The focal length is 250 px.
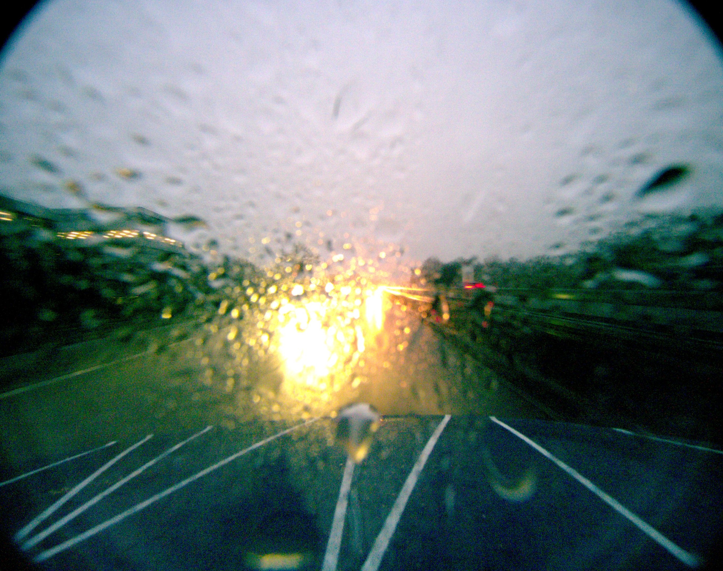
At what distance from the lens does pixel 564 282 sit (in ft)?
107

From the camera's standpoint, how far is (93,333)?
15.7 meters

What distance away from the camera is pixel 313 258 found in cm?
4573

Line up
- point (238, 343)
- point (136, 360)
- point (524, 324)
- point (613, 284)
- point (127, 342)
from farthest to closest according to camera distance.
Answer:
point (613, 284)
point (127, 342)
point (238, 343)
point (136, 360)
point (524, 324)

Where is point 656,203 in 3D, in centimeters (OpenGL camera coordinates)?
(6135, 1769, -5310)

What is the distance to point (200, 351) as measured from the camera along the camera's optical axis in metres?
6.95

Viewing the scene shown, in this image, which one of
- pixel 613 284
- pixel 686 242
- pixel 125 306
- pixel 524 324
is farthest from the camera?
pixel 686 242

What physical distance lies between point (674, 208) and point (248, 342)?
79.6m

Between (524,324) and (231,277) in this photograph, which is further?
(231,277)

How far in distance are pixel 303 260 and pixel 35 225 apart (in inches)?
1141

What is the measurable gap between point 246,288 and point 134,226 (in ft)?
80.6

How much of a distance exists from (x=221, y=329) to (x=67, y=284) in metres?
25.5

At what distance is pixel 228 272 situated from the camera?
5590cm

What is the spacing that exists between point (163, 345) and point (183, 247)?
69.5 metres

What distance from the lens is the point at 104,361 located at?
20.5 feet

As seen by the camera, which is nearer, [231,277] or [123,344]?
[123,344]

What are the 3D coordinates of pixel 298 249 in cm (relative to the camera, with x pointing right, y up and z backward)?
(-1123, 672, -4443)

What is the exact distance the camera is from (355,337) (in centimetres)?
807

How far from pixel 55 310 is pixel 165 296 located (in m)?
14.7

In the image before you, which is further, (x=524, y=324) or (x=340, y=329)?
(x=340, y=329)

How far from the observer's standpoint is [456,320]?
34.6 ft

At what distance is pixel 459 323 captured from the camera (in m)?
9.97

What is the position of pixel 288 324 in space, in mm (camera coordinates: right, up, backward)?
(-3500, -1715, -11887)
